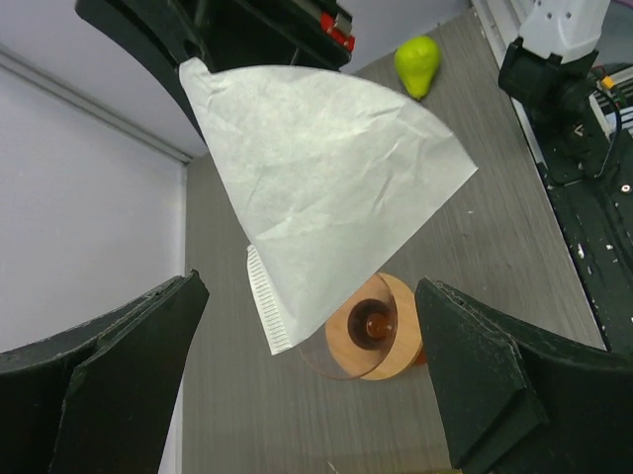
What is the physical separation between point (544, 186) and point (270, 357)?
0.50 metres

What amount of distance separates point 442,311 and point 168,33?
138 millimetres

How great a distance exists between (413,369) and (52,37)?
80.4cm

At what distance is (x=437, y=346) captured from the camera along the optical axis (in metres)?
0.13

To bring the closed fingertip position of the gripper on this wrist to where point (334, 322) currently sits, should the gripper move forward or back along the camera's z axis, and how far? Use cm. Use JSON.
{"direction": "forward", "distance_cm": 31.6}

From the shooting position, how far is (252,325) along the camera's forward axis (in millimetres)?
714

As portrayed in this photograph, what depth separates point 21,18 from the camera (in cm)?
62.8

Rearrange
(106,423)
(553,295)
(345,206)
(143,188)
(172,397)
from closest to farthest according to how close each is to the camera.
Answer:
(106,423), (172,397), (345,206), (553,295), (143,188)

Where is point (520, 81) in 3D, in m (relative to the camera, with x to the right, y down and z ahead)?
(0.229, -0.177, 0.432)

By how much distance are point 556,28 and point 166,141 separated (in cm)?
82.3

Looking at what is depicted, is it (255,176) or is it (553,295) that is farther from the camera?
(553,295)

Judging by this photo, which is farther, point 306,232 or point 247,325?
point 247,325

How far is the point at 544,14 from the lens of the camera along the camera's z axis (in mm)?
383

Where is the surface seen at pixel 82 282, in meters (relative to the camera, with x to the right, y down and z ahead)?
(-0.426, 0.080, 0.697)

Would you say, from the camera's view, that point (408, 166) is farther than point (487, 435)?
Yes

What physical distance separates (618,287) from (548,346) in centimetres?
46.3

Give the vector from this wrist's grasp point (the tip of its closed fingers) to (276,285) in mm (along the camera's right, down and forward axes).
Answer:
(-13, 1, 9)

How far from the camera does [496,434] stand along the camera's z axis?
89mm

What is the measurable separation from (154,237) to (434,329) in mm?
834

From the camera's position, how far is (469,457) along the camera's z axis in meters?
0.10

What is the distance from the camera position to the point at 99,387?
8.0 centimetres

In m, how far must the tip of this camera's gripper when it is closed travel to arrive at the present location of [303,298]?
0.009

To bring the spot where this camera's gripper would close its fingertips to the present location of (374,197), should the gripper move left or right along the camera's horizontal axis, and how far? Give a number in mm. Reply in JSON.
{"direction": "right", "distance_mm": 25}

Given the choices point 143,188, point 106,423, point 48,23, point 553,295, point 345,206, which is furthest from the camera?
point 143,188

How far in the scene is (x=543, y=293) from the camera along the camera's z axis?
18.77 inches

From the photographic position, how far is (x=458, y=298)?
0.385ft

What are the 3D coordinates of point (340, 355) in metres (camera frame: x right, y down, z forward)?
(0.027, 0.134, 0.448)
